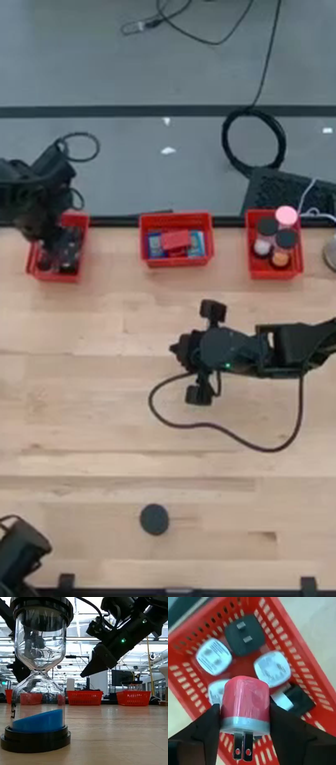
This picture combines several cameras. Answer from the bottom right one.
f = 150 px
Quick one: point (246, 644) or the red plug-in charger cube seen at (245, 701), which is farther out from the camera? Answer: Point (246, 644), I'd say.
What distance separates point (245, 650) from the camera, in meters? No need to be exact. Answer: I'd estimate 0.13 m.
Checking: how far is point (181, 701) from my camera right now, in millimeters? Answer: About 118 mm from the camera.
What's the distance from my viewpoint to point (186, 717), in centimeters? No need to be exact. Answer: 18 cm, roughly.
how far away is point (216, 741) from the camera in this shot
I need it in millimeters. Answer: Somewhere near 82 mm.
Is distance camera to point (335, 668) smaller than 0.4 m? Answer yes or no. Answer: yes
